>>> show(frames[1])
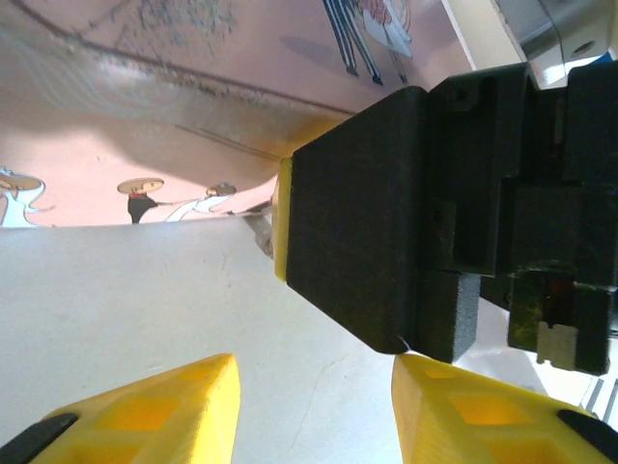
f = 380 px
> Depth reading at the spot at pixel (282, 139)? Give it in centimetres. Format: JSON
{"result_cm": 10.8}
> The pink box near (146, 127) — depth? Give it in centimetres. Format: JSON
{"result_cm": 8.3}
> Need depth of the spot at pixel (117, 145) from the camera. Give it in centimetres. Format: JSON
{"result_cm": 8.7}
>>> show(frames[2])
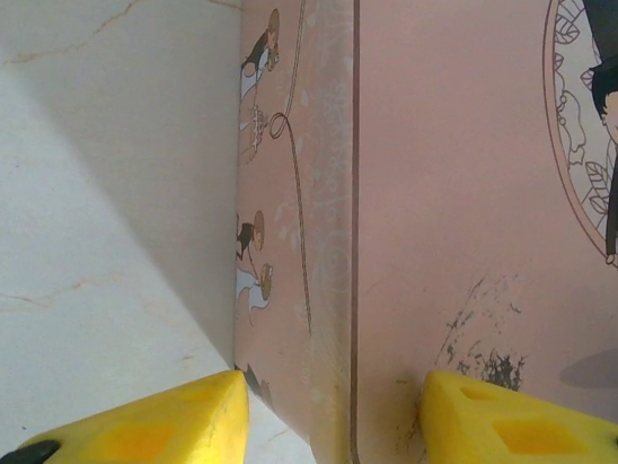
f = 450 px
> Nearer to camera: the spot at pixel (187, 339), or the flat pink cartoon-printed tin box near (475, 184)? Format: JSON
{"result": "flat pink cartoon-printed tin box near (475, 184)"}
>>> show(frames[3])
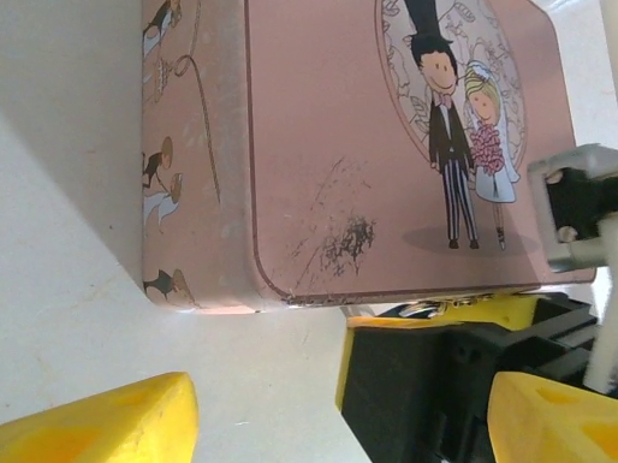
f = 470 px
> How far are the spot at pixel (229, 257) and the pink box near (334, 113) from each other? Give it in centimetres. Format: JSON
{"result_cm": 6.0}
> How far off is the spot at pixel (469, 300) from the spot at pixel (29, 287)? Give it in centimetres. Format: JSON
{"result_cm": 17.1}
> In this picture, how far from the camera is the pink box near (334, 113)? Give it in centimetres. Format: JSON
{"result_cm": 15.8}
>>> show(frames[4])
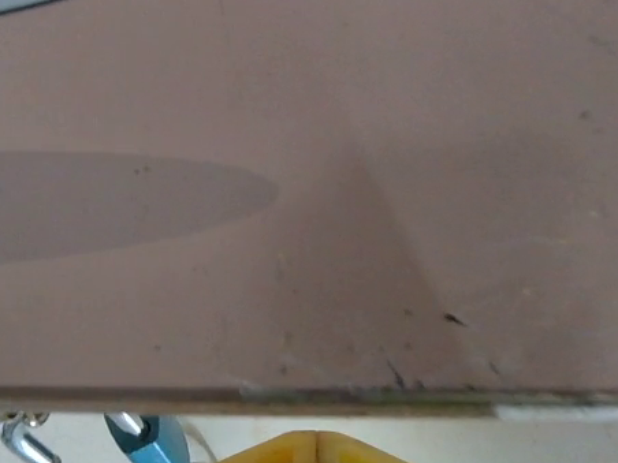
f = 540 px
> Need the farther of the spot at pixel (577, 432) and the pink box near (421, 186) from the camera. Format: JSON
{"result": "spot at pixel (577, 432)"}
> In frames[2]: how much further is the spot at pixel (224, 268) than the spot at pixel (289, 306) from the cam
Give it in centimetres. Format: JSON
{"result_cm": 4.8}
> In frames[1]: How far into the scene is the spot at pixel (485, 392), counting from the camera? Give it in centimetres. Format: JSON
{"result_cm": 7.0}
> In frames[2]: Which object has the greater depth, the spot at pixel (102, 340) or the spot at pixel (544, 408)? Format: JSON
{"result": "spot at pixel (102, 340)"}
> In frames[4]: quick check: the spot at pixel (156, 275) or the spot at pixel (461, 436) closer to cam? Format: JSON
{"result": "spot at pixel (156, 275)"}
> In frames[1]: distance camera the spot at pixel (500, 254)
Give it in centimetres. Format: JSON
{"result_cm": 7.5}
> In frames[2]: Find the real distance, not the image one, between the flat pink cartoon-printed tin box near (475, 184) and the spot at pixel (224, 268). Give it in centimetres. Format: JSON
{"result_cm": 9.4}
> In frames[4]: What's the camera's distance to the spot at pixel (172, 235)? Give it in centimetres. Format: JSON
{"result_cm": 5.1}
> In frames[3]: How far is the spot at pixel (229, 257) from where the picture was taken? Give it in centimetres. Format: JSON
{"result_cm": 13.6}
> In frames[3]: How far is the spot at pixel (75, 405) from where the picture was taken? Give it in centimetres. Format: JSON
{"result_cm": 7.9}
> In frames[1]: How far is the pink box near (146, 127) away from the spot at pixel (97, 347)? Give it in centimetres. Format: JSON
{"result_cm": 7.8}
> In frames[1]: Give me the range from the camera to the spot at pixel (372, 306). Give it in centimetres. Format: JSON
{"result_cm": 8.8}
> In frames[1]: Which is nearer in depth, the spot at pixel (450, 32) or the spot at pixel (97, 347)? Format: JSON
{"result": "spot at pixel (97, 347)"}
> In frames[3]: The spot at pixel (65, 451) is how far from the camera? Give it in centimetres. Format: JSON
{"result_cm": 7.0}
